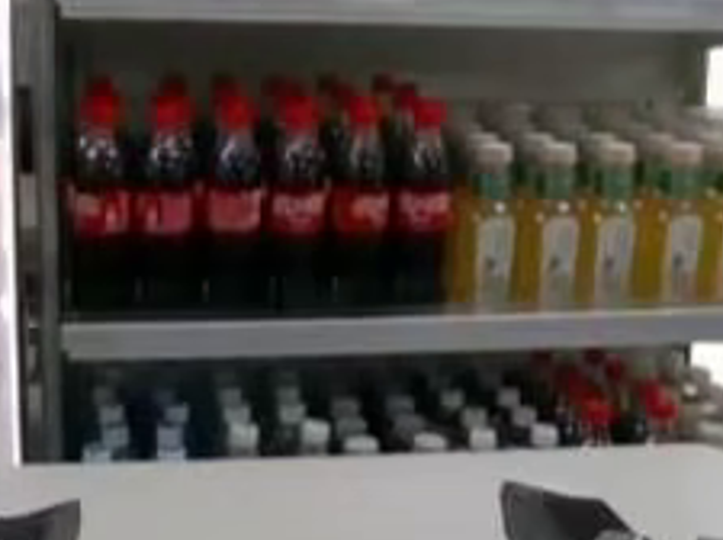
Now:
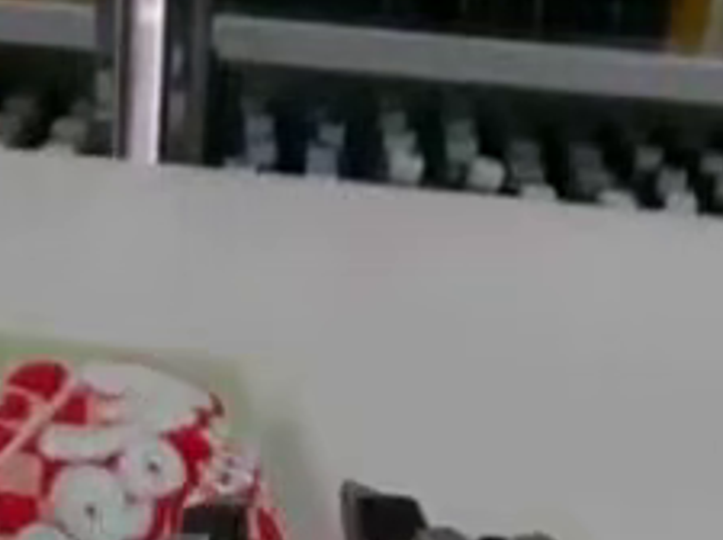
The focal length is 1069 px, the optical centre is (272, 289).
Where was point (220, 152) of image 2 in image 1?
[78, 440]
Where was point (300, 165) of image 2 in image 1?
[151, 445]
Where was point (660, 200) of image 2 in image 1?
[465, 437]
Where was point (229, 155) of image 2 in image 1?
[87, 442]
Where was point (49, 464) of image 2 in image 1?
out of view
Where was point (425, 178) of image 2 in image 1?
[263, 443]
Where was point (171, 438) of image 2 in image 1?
out of view
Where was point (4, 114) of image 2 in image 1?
out of view
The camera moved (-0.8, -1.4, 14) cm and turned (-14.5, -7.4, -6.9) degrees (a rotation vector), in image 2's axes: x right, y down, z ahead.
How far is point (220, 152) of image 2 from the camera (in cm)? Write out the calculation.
Match in image 1: (78, 440)
Lens distortion: small
Without the rotation = (78, 440) rotated by (14.5, 7.4, 6.9) degrees = (218, 152)
Shift in x = 218 - 220 = -2 px, too small to triangulate
Depth by eye ≈ 116.2 cm
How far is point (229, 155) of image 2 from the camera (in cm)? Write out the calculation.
Match in image 1: (87, 442)
Lens distortion: small
Without the rotation = (87, 442) rotated by (14.5, 7.4, 6.9) degrees = (227, 155)
Shift in x = 227 - 229 = -2 px, too small to triangulate
Depth by eye ≈ 115.7 cm
